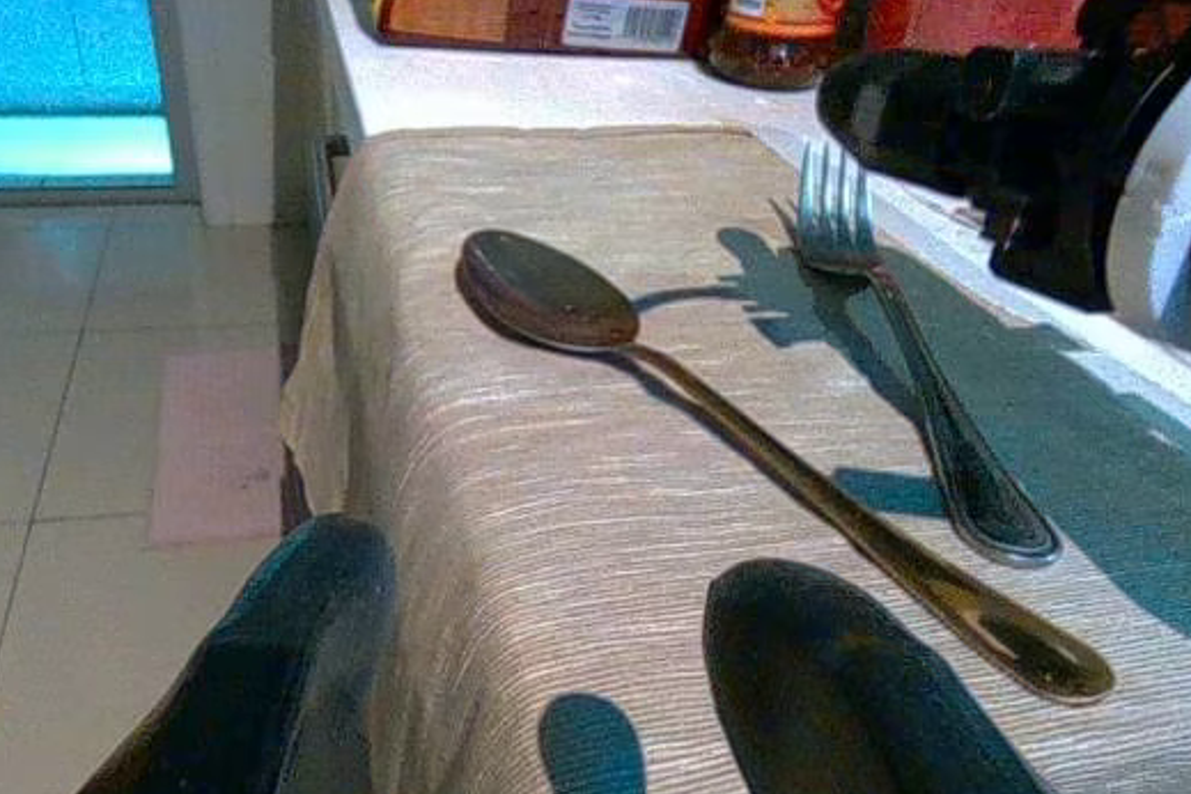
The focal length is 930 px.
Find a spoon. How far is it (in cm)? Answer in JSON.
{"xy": [526, 290], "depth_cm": 26.5}
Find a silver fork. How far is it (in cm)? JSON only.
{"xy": [992, 512], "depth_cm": 20.8}
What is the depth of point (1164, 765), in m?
0.167
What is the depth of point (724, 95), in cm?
46.0
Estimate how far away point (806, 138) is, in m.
0.412
